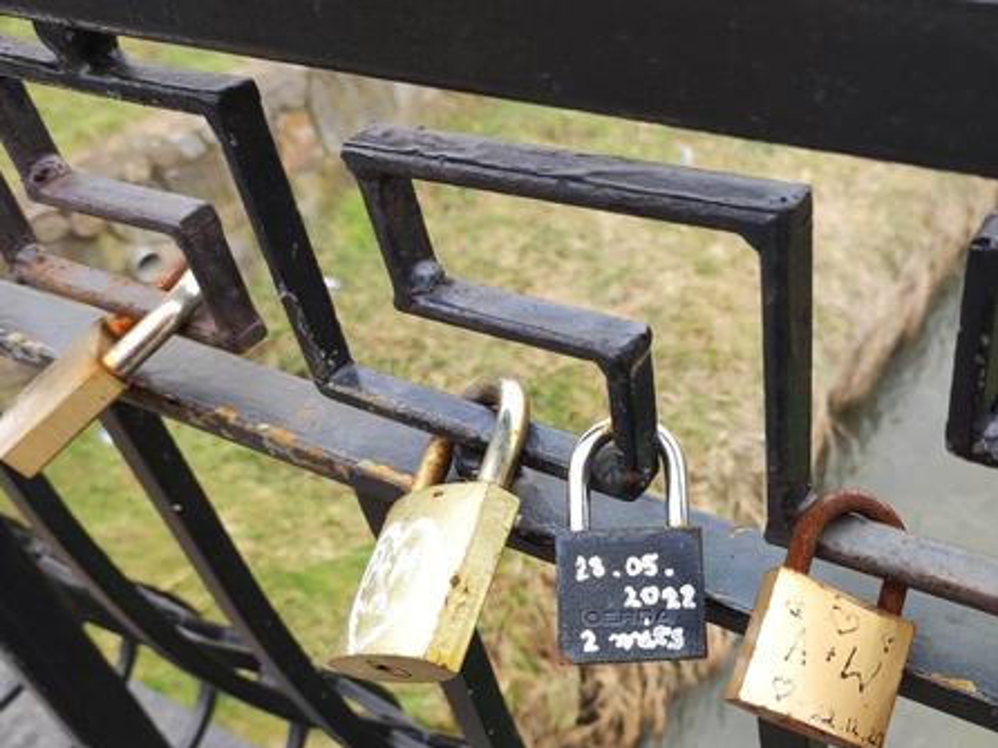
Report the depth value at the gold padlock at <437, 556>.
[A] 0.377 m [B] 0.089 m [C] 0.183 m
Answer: A
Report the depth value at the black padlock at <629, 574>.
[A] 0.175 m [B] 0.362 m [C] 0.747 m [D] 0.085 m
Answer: B
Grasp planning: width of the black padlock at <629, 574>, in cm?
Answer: 3.2 cm
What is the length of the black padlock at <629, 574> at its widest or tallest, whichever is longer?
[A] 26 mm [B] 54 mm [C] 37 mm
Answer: B
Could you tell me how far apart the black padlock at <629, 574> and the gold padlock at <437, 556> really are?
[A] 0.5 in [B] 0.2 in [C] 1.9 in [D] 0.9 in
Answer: C
